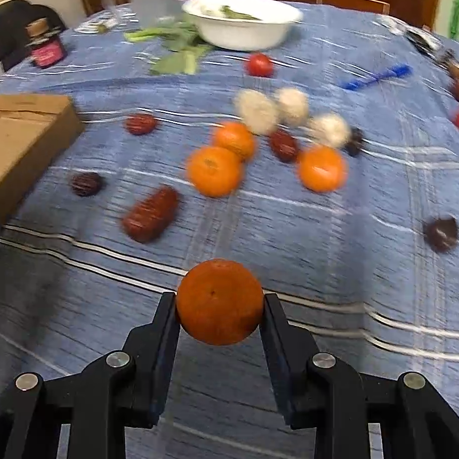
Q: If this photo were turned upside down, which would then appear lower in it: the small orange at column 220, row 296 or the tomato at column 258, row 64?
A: the tomato
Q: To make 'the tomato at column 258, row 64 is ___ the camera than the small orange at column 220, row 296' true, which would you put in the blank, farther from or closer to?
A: farther from
